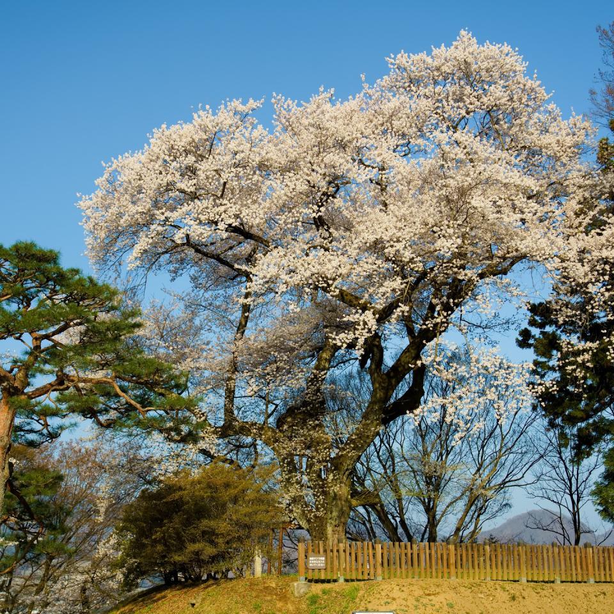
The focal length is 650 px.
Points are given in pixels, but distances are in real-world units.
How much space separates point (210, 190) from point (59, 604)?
47.2 ft

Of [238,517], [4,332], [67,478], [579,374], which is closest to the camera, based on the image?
[4,332]

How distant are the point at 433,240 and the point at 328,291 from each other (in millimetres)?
3470

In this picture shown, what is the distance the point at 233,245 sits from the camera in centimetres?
2069

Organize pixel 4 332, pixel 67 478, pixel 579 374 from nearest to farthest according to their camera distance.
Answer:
pixel 4 332 → pixel 579 374 → pixel 67 478

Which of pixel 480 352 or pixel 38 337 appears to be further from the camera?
pixel 480 352

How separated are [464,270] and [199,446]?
358 inches

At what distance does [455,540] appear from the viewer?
24.7m

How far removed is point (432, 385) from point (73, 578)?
15.1 metres

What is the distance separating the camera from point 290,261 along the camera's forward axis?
60.0 ft

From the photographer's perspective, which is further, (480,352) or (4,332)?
(480,352)

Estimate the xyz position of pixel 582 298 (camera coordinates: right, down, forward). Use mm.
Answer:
(8466, -265, 20125)

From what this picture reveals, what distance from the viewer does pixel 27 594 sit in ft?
65.6

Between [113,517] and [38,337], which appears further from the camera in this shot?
[113,517]

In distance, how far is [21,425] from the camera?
1474 cm

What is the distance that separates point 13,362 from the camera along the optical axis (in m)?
13.6

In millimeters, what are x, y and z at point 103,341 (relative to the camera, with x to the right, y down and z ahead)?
(-4279, 719, 13750)

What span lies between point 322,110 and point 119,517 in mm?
14270

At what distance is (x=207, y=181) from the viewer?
1961 cm

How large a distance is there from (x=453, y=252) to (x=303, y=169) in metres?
5.03

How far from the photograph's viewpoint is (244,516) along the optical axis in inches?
611

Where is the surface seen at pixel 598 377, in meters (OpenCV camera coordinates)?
(8.67, 2.10, 19.47)

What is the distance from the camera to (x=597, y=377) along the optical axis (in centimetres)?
1944
